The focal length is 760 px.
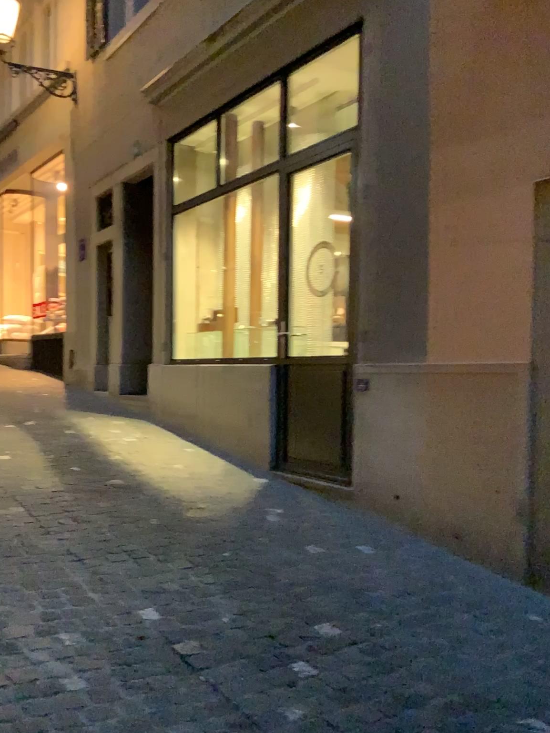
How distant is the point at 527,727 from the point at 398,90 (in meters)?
3.57

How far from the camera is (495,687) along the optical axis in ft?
9.11

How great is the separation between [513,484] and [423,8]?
110 inches

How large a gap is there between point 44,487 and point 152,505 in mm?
767

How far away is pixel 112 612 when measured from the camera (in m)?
3.18

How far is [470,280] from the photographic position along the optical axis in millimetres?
4140

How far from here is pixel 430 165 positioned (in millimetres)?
4401

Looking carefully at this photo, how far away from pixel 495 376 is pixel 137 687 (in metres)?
2.38

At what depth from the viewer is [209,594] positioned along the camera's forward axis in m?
3.45

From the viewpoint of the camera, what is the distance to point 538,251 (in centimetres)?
372

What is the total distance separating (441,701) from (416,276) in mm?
2521

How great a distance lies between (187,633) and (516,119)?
9.60 ft

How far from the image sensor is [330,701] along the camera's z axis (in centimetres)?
263

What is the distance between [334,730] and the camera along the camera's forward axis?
2.46m

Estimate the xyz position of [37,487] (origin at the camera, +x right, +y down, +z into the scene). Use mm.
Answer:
(-1551, 790, 4874)

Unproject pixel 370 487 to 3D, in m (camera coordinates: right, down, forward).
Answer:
(0.61, 0.77, 4.84)

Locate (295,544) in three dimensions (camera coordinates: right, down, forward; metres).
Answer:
(0.11, 0.98, 4.16)

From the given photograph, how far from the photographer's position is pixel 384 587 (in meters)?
3.63
